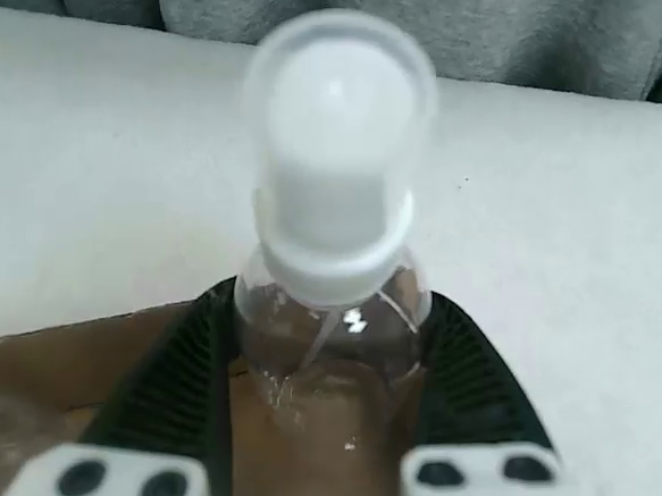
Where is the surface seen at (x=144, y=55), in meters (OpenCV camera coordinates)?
(-0.110, -0.114, 0.303)

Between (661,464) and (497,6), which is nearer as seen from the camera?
(661,464)

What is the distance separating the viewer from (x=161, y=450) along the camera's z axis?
0.084 meters

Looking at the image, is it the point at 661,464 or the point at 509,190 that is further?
the point at 509,190

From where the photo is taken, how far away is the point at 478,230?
0.738 ft

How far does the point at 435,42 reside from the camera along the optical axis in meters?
0.265

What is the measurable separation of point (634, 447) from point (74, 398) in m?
0.190

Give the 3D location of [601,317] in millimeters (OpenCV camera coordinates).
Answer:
(106, 27, 200)

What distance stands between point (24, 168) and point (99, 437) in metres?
0.215

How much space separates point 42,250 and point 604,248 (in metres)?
0.242

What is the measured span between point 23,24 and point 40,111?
93mm

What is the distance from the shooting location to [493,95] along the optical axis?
0.902 ft

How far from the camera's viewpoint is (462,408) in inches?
3.65

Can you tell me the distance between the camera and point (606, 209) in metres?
0.230

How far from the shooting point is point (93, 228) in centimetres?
23.0

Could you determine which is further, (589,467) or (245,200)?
(245,200)

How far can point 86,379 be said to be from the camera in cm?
17.1

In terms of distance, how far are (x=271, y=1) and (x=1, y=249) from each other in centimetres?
18.2

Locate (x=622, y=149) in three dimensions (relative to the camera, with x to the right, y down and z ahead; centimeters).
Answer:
(14.4, -4.9, 25.2)

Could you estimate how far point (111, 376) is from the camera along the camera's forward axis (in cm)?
17.3

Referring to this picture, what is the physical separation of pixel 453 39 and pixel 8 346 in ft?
0.767
